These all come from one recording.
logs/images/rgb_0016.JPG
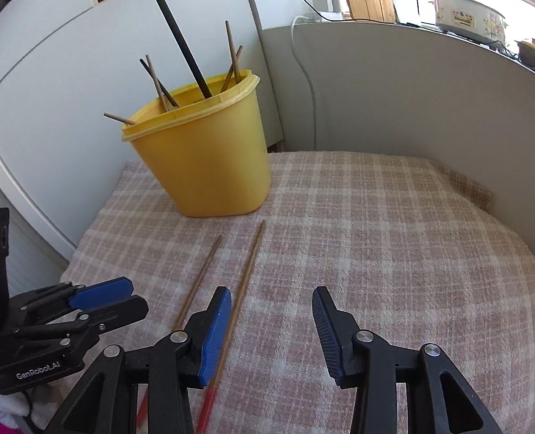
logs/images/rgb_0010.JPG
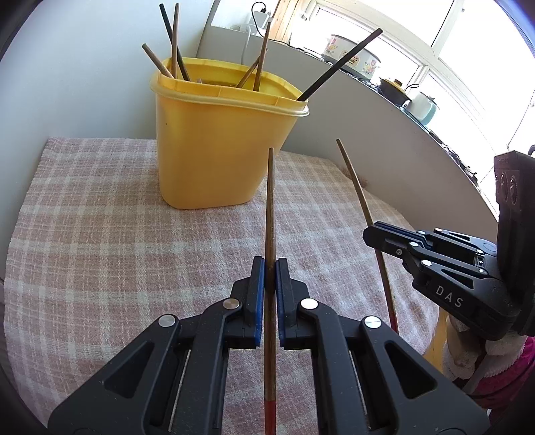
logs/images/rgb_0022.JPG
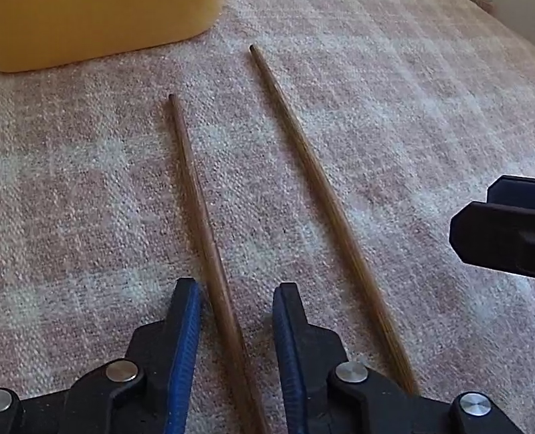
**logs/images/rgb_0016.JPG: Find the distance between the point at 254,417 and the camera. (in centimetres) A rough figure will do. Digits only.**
13

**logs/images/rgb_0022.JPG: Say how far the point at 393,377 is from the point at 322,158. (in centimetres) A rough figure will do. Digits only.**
9

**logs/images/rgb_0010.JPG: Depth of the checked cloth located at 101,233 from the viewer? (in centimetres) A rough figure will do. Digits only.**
16

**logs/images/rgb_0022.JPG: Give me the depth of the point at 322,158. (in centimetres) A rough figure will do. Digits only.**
16

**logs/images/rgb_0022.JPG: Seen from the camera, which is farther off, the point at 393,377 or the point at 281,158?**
point at 281,158

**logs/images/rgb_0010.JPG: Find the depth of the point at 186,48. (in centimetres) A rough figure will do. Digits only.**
34

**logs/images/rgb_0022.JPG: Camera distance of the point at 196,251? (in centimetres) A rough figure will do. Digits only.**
13

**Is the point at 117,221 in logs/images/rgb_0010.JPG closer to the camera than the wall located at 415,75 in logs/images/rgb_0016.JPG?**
yes

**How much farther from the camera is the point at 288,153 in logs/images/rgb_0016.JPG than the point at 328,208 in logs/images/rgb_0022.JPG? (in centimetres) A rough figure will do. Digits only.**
19

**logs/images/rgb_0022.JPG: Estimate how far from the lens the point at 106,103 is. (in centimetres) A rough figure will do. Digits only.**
14

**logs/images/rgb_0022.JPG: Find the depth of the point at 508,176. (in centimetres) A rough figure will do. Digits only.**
14

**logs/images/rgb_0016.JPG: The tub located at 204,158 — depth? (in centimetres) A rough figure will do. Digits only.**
21

